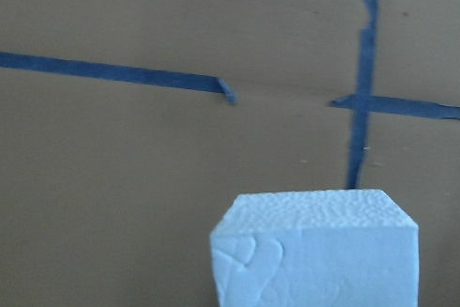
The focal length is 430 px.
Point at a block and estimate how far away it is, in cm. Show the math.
Position in the image: (303, 257)
Edges: (212, 257), (418, 257)
Size in the image = 418 - 212 = 206 px
True size ≈ 4.5 cm
Depth = focal length * true size / size in the image = 430 * 4.5 / 206 = 9.4 cm
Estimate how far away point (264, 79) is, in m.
0.27
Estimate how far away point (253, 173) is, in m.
0.27
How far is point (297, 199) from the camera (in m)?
0.12
